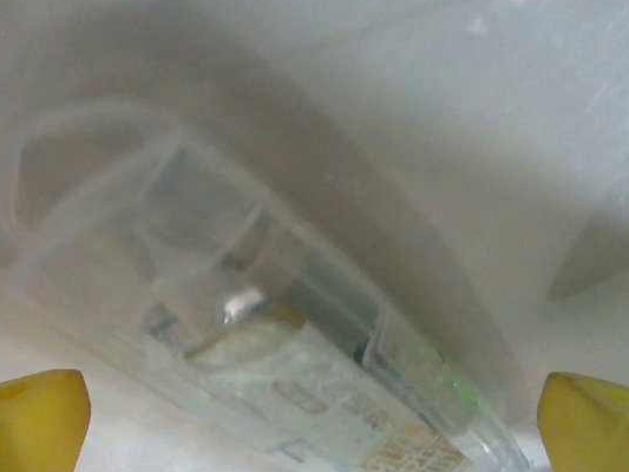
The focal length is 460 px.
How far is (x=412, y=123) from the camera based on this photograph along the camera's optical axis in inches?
2.78

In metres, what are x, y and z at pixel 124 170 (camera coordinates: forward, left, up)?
(0.074, 0.031, 0.011)

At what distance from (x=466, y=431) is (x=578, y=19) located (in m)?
0.097

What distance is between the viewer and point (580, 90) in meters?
0.068

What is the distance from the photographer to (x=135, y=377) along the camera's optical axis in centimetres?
10.9

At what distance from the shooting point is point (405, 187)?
78 mm

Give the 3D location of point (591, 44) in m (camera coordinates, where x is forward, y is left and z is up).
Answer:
(0.064, -0.039, 0.027)

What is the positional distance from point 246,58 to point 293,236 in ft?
0.104

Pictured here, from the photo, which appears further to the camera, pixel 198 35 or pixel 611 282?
pixel 611 282

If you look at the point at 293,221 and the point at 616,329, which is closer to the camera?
the point at 293,221

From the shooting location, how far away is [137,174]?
74 mm

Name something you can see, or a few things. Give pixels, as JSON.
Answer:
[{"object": "clear plastic case", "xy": [276, 347]}]

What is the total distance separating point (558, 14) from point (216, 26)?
4.6 cm

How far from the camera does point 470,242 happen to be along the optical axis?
3.40 inches

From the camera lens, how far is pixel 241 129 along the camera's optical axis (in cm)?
7.0

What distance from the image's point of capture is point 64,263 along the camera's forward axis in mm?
85
